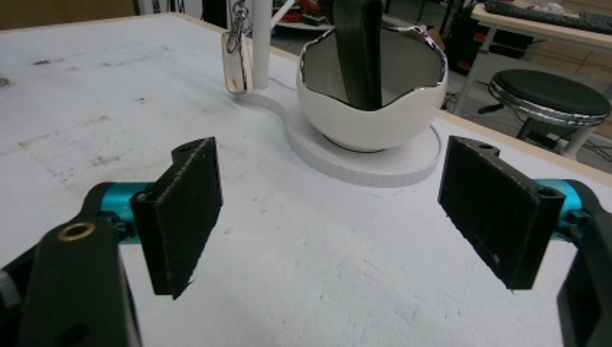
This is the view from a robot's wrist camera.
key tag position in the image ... (235, 61)
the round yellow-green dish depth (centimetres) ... Not in view.
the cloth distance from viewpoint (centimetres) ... Cloth not visible.
